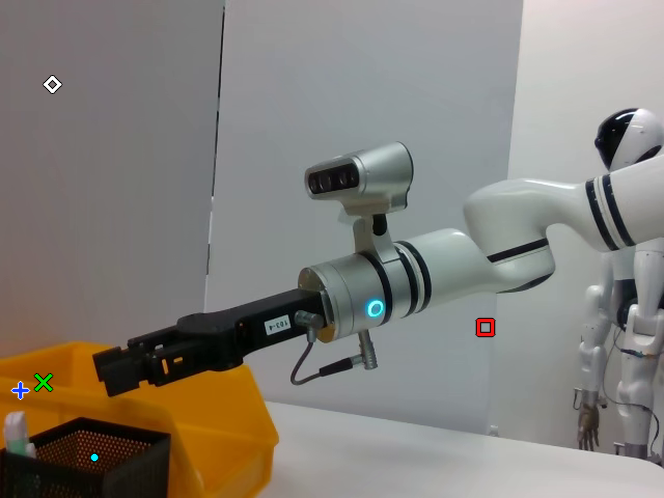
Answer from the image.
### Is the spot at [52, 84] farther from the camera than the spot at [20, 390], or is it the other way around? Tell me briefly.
That would be the spot at [52, 84].

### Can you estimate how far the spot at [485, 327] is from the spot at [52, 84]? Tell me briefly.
Straight line: 23.0 inches.

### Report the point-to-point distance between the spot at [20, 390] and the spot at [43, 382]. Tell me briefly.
Straight line: 4.1 inches.

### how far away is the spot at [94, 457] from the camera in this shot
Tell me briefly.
It's roughly 16.9 inches from the lens.

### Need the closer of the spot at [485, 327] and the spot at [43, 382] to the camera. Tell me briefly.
The closer one is the spot at [43, 382].

